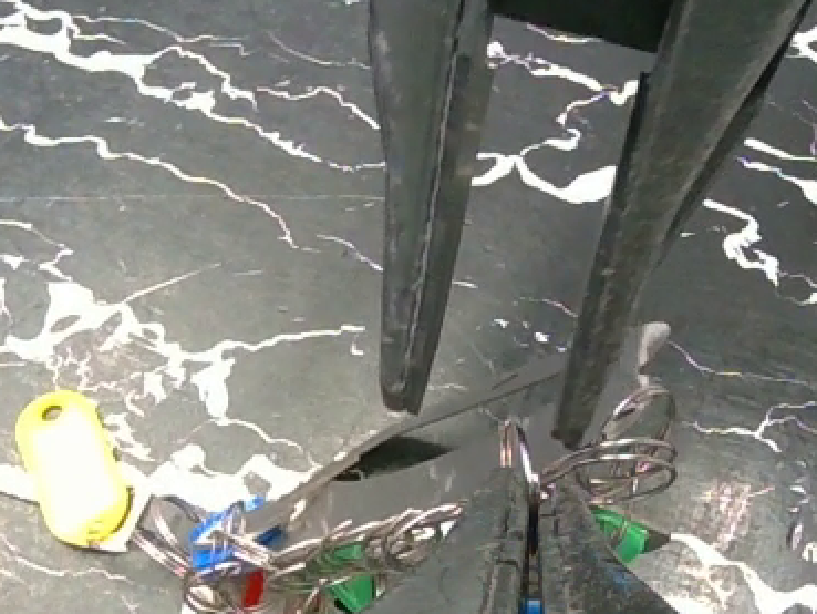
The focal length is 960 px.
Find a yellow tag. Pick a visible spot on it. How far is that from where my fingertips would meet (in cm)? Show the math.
Where the fingertips would meet: pixel (531, 491), depth ≈ 14.9 cm
Yellow tag: pixel (65, 446), depth ≈ 27.0 cm
Forward = object depth - fingertip depth = 27.0 - 14.9 = 12.1 cm
Right of the fingertips ≈ -13.4 cm
Down from the fingertips ≈ 0.2 cm
Straight-line distance = √(forward² + right² + down²) = √(12.1² + (-13.4)² + 0.2²) = 18.1 cm
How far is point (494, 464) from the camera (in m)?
0.286
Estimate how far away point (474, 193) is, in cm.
32.8
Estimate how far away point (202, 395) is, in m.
0.283
